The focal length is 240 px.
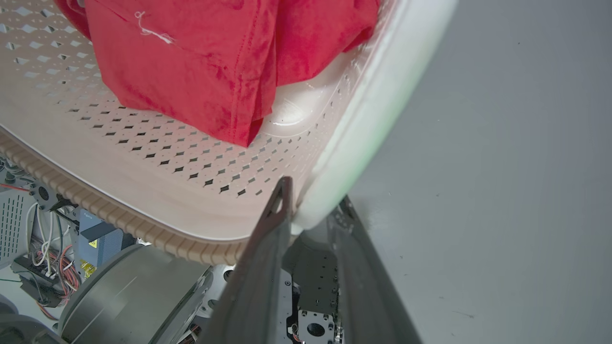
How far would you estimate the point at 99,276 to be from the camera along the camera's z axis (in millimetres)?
256

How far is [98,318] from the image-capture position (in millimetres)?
228

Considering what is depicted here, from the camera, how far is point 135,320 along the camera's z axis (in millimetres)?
237

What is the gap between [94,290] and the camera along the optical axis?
243 millimetres

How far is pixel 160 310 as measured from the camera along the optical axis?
0.830ft

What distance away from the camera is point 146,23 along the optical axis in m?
0.173

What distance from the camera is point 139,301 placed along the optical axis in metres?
0.249

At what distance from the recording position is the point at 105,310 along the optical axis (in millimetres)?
235

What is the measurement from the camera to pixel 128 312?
24.0 cm

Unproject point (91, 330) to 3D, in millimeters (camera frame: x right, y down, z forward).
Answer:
(-212, 161, 221)
